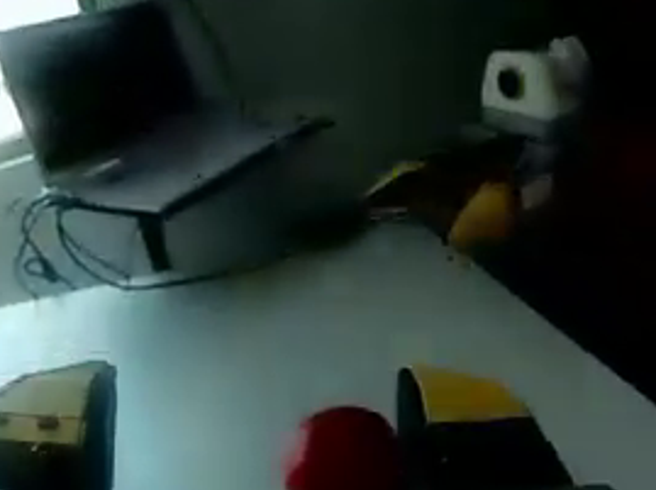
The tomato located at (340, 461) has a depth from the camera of twenty-six centimetres.
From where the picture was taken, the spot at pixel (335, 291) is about fifty-three centimetres away.
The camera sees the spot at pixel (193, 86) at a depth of eighty-eight centimetres.
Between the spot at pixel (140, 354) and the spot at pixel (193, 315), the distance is eight centimetres.
